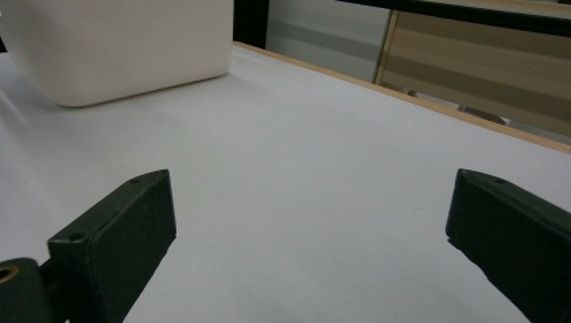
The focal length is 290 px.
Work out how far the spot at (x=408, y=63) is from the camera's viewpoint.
139 centimeters

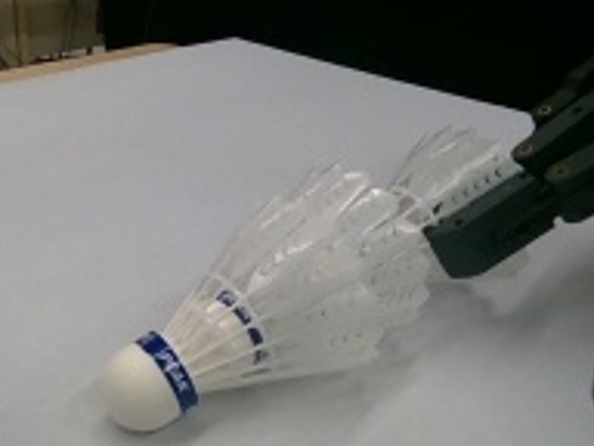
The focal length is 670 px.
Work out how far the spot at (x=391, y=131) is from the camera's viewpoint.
47 centimeters

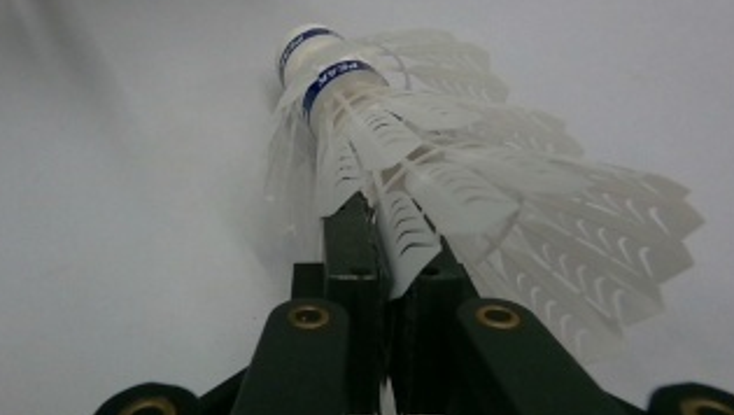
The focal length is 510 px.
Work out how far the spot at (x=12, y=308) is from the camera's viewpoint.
12 centimeters

